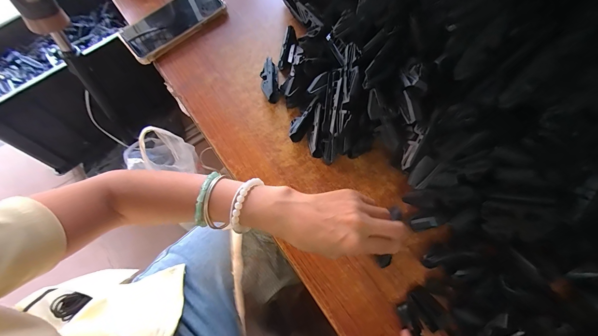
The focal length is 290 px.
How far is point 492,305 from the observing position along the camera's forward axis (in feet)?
0.940

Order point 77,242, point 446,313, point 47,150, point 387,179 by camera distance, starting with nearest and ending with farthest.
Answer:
point 77,242 → point 446,313 → point 387,179 → point 47,150

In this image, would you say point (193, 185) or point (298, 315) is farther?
point (298, 315)

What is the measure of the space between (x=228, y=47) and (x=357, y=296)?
407 mm

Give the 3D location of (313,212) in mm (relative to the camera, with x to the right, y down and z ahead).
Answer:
(14, 44, 280)

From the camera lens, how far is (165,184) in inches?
12.16

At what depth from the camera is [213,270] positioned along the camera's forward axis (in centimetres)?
43.5

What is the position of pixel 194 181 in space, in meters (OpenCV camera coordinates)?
(-0.116, 0.015, 0.317)

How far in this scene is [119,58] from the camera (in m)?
0.824

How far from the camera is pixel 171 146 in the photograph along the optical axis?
71.7 cm

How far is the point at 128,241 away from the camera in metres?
1.014

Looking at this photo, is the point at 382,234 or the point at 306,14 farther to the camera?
the point at 306,14

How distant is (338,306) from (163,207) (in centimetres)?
21.8

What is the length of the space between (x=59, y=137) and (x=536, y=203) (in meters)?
1.185

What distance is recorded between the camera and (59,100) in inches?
31.95

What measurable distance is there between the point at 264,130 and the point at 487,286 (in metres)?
0.317

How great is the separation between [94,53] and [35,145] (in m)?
0.371

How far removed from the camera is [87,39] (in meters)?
0.995

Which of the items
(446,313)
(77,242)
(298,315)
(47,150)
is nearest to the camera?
(77,242)

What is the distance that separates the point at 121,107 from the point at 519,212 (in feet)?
3.539

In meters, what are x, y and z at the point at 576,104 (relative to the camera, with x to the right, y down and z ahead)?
(0.267, -0.062, 0.275)

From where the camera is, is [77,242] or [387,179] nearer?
[77,242]

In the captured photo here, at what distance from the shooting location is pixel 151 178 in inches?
12.18
